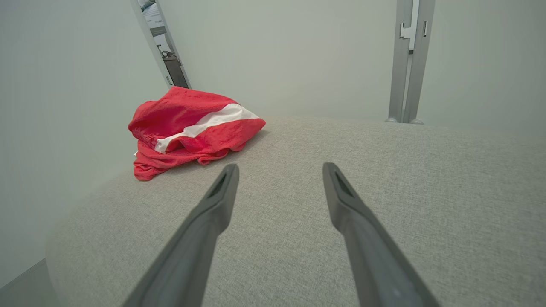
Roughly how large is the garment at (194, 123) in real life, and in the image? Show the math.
Real span ≈ 21.4 cm
Edges: (137, 140), (246, 109)
Apparent span = √((246 − 137)² + (140 − 109)²) = 113 px
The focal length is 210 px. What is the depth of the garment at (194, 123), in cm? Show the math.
Distance from the camera = focal length × real span / apparent span = 210 × 21.4 / 113 = 39.8 cm
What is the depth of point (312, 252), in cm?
19.8
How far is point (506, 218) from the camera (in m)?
0.182
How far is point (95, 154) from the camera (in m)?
0.720
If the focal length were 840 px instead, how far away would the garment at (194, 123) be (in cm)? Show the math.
Distance from the camera = focal length × real span / apparent span = 840 × 21.4 / 113 = 159.1 cm
